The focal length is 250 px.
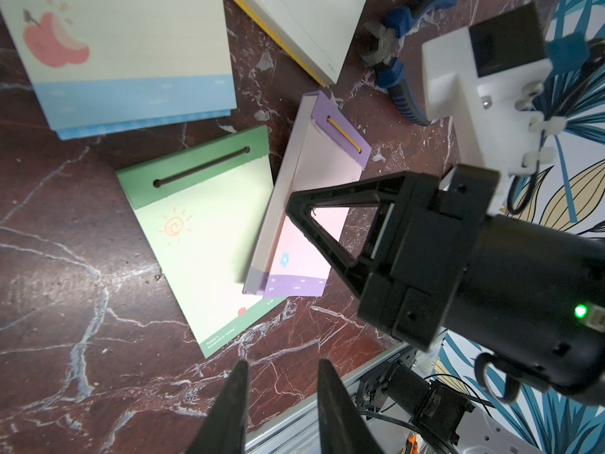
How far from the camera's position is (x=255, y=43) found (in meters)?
0.16

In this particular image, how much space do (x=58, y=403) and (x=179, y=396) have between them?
8.3cm

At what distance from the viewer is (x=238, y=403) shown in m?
0.07

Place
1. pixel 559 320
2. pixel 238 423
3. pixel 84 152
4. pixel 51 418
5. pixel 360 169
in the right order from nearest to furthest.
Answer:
1. pixel 238 423
2. pixel 559 320
3. pixel 84 152
4. pixel 51 418
5. pixel 360 169

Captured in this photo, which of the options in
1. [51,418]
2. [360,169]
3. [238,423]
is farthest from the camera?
[360,169]

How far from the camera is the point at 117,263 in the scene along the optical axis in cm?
14.5

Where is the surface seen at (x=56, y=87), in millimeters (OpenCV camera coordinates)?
(-103, -55, 98)

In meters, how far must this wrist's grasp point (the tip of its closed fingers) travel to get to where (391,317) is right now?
0.05

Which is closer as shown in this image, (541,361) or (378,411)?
(541,361)

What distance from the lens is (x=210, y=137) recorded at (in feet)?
0.53

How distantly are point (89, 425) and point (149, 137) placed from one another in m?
0.19

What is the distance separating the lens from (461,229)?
0.10 m

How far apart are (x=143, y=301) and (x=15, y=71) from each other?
5.03 inches

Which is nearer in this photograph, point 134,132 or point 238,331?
point 134,132

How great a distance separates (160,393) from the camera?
192mm

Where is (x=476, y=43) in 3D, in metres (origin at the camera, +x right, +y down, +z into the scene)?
(0.084, -0.084, 0.131)

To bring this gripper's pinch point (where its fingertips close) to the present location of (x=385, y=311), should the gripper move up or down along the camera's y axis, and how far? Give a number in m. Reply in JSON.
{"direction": "up", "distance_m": 0.018}

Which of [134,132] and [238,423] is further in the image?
[134,132]

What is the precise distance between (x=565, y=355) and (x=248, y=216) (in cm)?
16.3

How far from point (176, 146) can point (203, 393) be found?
19.9cm

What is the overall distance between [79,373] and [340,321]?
0.901 ft

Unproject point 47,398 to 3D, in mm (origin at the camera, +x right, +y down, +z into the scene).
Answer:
(-154, 97, 141)

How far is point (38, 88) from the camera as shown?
0.310 ft

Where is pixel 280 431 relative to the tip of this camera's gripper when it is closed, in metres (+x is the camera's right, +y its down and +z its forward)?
(-0.022, 0.196, 0.230)

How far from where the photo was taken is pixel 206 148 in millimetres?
143

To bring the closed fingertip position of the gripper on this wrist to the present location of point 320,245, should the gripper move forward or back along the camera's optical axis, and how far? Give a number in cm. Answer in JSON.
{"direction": "forward", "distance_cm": 6.2}

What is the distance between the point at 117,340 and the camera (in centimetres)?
15.9
